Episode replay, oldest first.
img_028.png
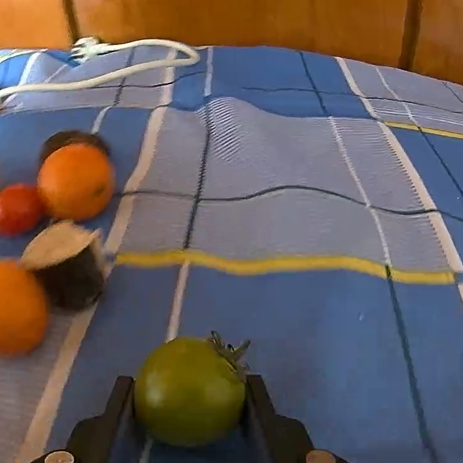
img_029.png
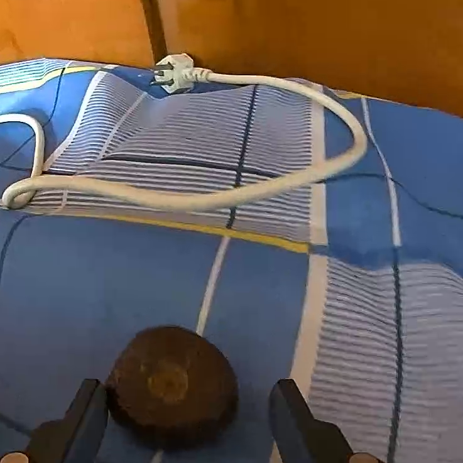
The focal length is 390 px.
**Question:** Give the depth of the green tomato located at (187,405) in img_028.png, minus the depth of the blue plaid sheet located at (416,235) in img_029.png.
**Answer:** -51mm

